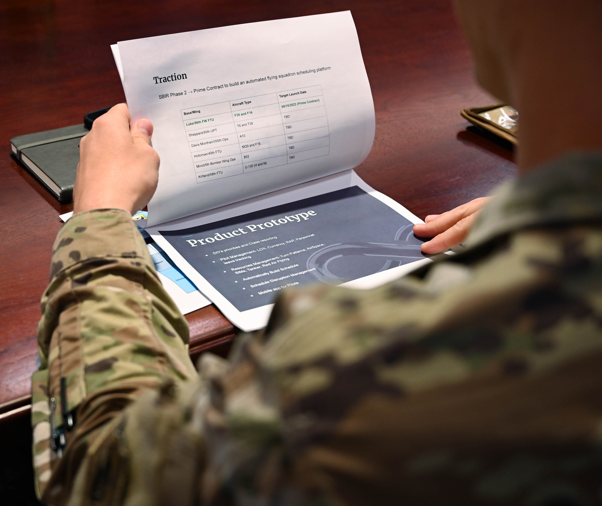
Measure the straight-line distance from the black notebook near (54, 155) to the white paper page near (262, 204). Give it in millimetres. Around 239 millimetres
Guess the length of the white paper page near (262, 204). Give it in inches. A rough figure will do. Around 10 inches
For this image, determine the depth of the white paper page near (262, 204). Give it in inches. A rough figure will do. Around 40 inches
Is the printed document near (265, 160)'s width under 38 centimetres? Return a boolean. True
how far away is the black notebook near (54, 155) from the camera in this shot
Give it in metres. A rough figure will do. Around 1.04 metres
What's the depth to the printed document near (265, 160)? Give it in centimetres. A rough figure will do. Around 102 centimetres
